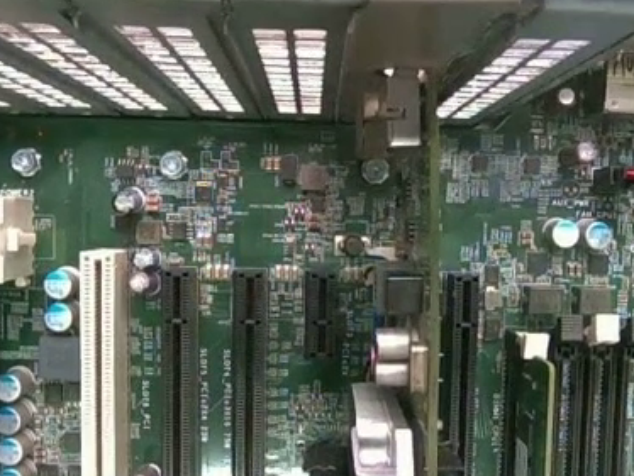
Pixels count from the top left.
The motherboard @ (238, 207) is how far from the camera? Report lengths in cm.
19.7
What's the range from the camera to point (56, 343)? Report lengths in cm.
19.3
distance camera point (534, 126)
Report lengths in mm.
196
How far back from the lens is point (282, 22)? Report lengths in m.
0.099
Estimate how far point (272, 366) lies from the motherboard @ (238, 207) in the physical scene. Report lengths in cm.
4.8
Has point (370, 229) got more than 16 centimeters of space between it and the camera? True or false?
true
